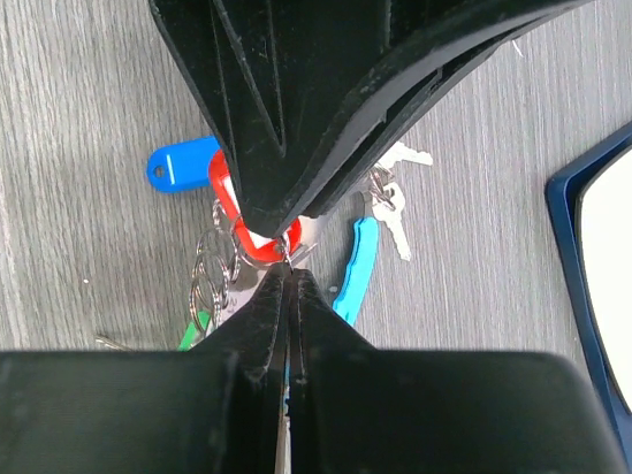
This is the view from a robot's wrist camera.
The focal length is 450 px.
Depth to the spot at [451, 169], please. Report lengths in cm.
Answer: Somewhere near 31 centimeters.
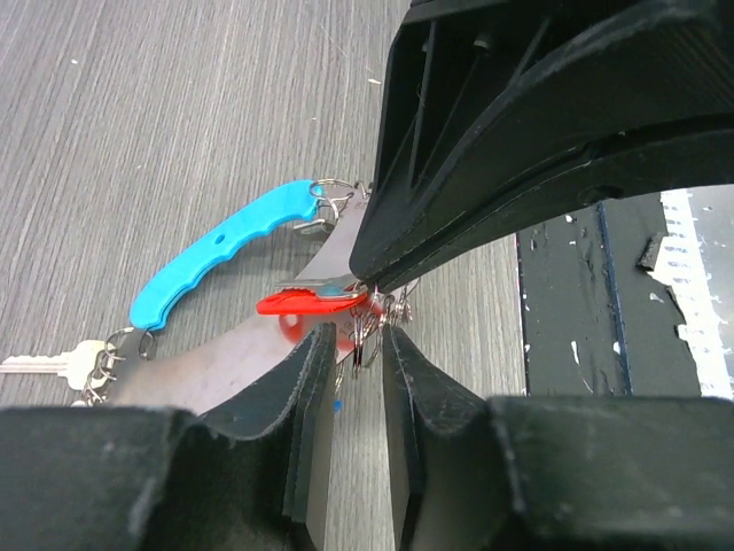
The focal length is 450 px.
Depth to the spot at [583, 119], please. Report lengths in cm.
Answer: Somewhere near 8 centimeters.
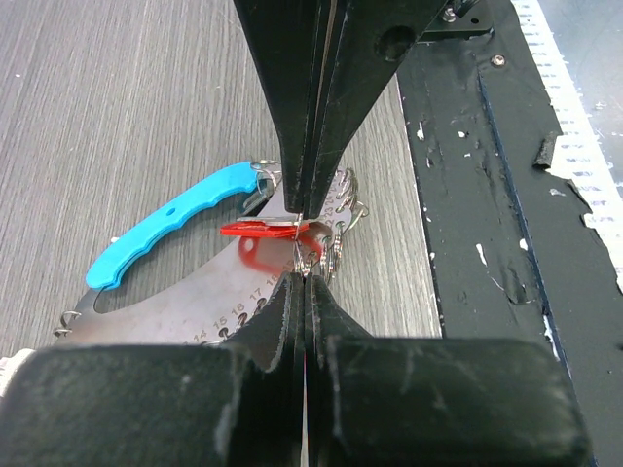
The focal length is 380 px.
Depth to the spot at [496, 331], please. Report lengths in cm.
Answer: Somewhere near 21 centimeters.
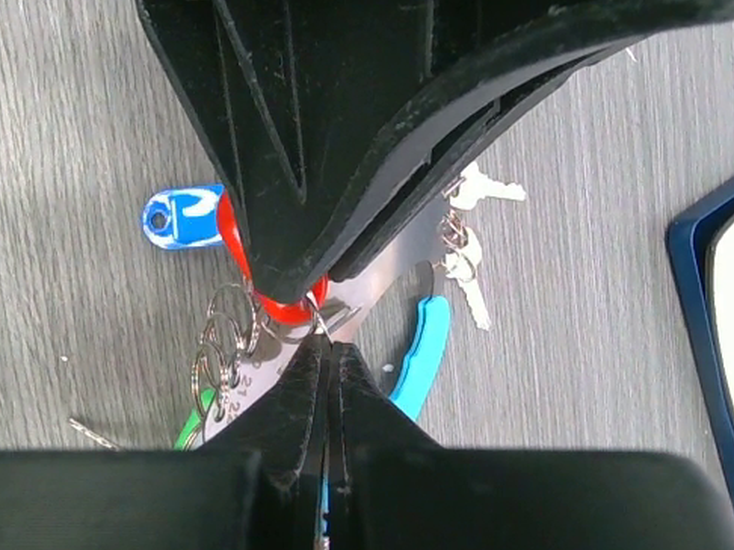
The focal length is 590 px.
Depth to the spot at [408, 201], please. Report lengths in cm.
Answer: Somewhere near 13 centimeters.
